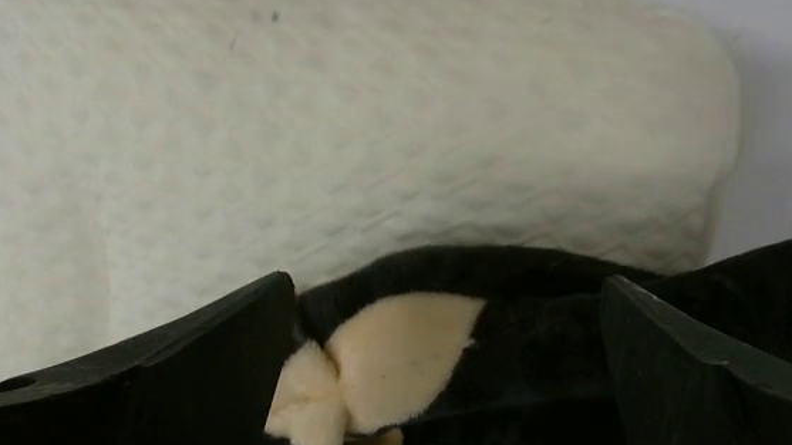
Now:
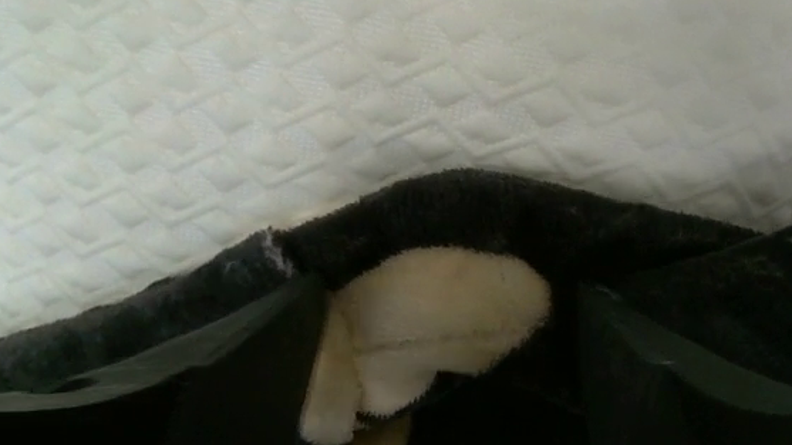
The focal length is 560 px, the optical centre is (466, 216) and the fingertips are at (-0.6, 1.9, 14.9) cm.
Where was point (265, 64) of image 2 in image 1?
[283, 181]
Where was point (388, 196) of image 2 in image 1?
[367, 267]
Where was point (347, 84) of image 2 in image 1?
[335, 191]
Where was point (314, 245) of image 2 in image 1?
[317, 302]
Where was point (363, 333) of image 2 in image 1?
[347, 369]
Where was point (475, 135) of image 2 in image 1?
[429, 220]
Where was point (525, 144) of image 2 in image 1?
[465, 224]
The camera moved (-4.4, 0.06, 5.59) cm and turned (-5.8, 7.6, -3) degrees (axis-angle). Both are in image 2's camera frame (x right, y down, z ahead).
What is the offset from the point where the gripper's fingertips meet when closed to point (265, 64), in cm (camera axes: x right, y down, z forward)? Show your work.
Match in image 1: (283, 181)
Lens distortion: small
Without the rotation = (283, 181) rotated by (5.8, -7.6, 3) degrees = (197, 108)
Disparity in x = 197 − 265 = -68 px
Pixels from centre = 197 − 466 = -269 px
Depth = (focal length × move right − pixels from centre × move ahead) / disparity = (560 × (-4.4) − (-269) × 5.59) / (-68) = (-2464 − (-1503.71)) / (-68) = -960.29 / (-68) = 14.1 cm
Right of the camera = (x − centre x) × depth / focal length = (265 − 466) × 14.1 / 560 = -5.1 cm
Down from the camera = (y − centre y) × depth / focal length = (64 − 216) × 14.1 / 560 = -3.8 cm
Offset = (right, down, depth) − fingertips = (-5.1, -3.8, 14.1) − (-0.6, 1.9, 14.9) = (-4.5, -5.7, -0.8) cm
Between the fingers? no
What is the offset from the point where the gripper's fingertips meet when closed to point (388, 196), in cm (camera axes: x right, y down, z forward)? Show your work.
Match in image 1: (367, 267)
Lens distortion: small
Without the rotation = (367, 267) rotated by (5.8, -7.6, 3) degrees = (287, 203)
Disparity in x = 287 − 388 = -101 px
Pixels from centre = 287 − 466 = -179 px
Depth = (focal length × move right − pixels from centre × move ahead) / disparity = (560 × (-4.4) − (-179) × 5.59) / (-101) = (-2464 − (-1000.61)) / (-101) = -1463.39 / (-101) = 14.5 cm
Right of the camera = (x − centre x) × depth / focal length = (388 − 466) × 14.5 / 560 = -2.0 cm
Down from the camera = (y − centre y) × depth / focal length = (196 − 216) × 14.5 / 560 = -0.5 cm
Offset = (right, down, depth) − fingertips = (-2.0, -0.5, 14.5) − (-0.6, 1.9, 14.9) = (-1.4, -2.4, -0.4) cm
Between the fingers? no
